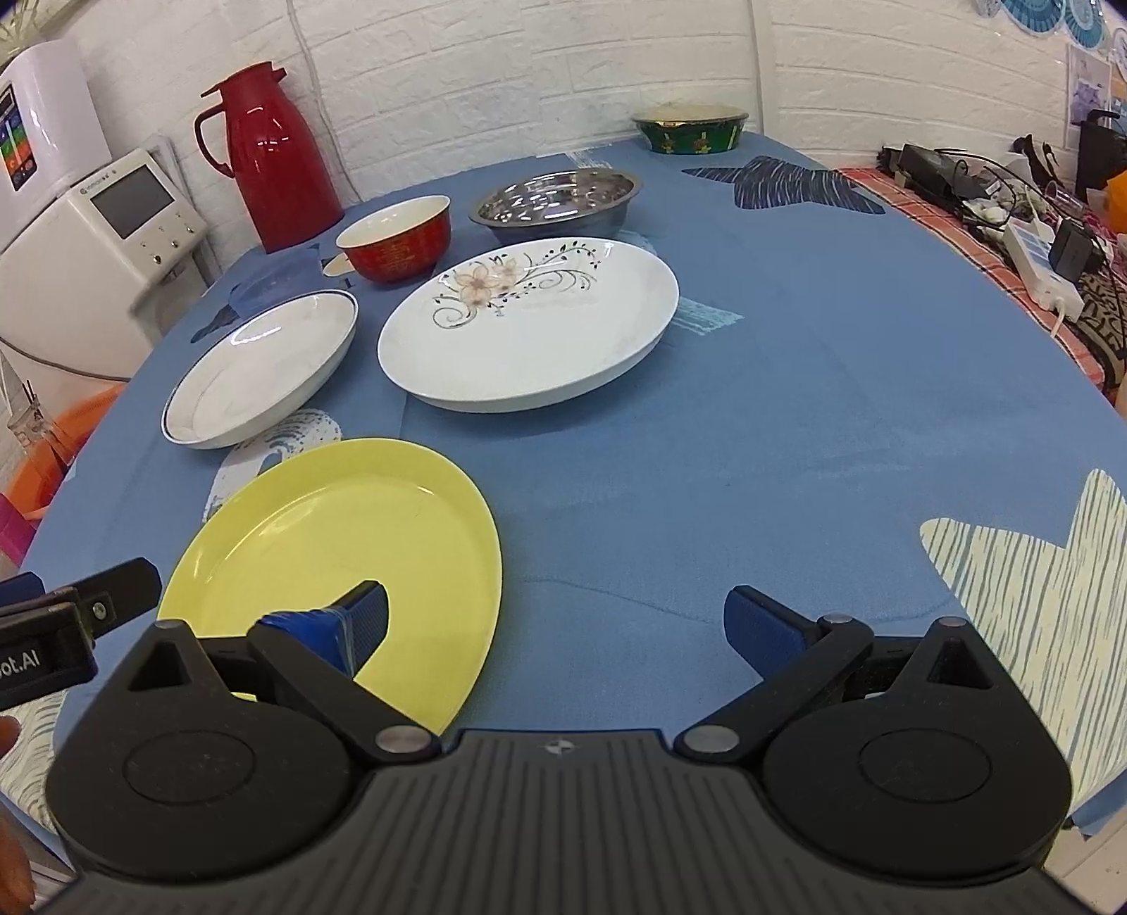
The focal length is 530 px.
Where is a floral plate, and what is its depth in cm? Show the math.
Position in the image: (526, 325)
Edges: (379, 362), (677, 288)
Apparent size = sqrt((677 - 379)^2 + (362 - 288)^2) = 307 px
Actual size ≈ 17.1 cm
Depth = focal length * actual size / apparent size = 530 * 17.1 / 307 = 29.5 cm
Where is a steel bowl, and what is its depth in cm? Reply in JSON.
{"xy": [537, 205], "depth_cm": 42.6}
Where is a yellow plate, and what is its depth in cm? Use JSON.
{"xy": [346, 512], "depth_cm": 24.1}
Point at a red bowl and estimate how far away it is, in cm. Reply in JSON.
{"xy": [396, 243], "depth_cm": 37.5}
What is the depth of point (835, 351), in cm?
26.1
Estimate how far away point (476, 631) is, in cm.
18.2
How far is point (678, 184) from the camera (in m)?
0.49
